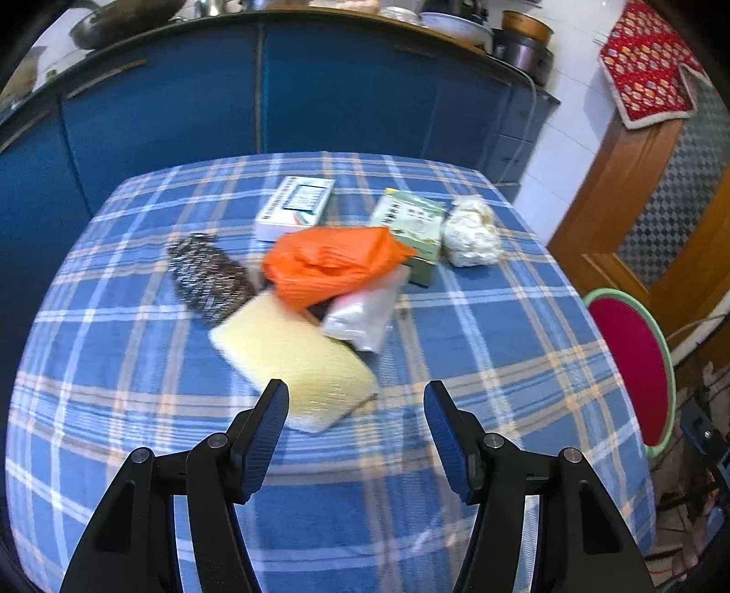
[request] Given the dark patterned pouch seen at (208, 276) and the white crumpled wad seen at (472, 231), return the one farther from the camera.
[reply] the white crumpled wad
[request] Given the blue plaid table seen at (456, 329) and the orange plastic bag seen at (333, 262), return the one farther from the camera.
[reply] the blue plaid table
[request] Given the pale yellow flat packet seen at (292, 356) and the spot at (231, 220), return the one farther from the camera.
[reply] the spot at (231, 220)
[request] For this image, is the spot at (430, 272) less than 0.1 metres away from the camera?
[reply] no
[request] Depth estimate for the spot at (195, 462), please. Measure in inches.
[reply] 2.4 inches
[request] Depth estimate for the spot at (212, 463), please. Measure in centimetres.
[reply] 6.2 centimetres
